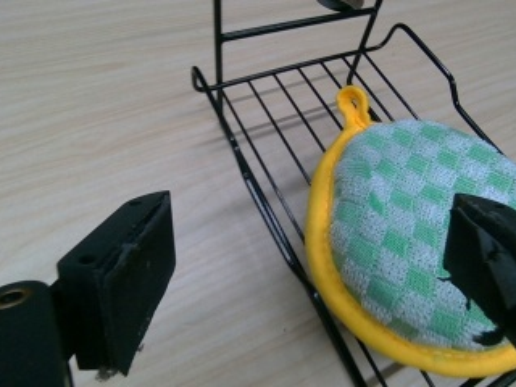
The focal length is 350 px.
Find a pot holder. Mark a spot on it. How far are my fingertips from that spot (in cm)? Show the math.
Where the fingertips would meet: at (308, 216), depth ≈ 11.4 cm
Pot holder: at (395, 166), depth ≈ 15.7 cm
Forward = object depth - fingertip depth = 15.7 - 11.4 = 4.3 cm
Right of the fingertips ≈ 4.3 cm
Down from the fingertips ≈ -2.0 cm
Distance = √(forward² + right² + down²) = √(4.3² + 4.3² + (-2.0)²) = 6.4 cm
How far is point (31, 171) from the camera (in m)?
0.207
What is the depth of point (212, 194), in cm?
21.4
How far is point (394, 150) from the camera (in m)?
0.163
